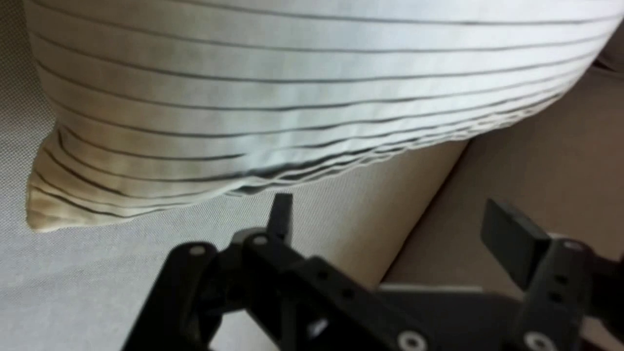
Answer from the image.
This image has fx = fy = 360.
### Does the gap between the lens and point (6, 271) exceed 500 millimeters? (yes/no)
no

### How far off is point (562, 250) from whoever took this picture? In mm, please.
Point (562, 250) sits about 113 millimeters away.

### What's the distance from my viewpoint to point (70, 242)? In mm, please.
About 262 millimeters from the camera.

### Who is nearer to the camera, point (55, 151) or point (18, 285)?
Point (55, 151) is closer.

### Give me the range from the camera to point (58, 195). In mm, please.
Its depth is about 163 millimeters.

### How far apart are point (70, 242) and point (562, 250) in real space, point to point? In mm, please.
About 298 millimeters.

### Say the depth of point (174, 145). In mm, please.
147 millimeters or so.

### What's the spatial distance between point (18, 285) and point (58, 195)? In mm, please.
Estimated: 156 millimeters.

